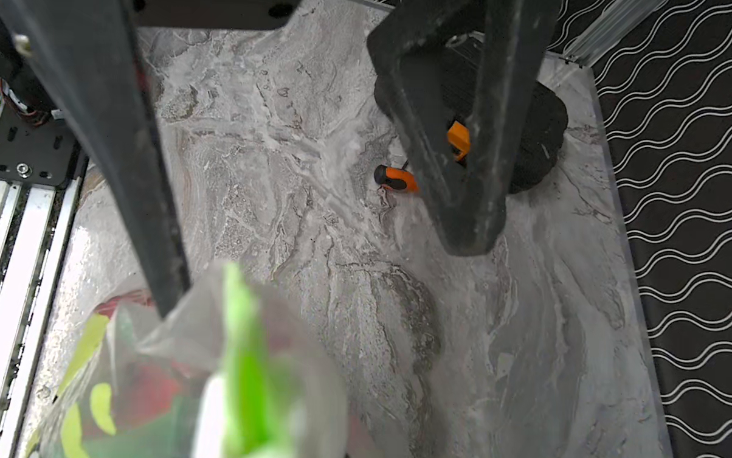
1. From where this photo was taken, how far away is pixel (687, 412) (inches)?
22.3 in.
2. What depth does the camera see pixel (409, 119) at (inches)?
5.4 in.
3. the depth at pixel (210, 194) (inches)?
17.1 in.
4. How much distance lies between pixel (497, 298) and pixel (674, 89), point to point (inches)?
16.6 in.
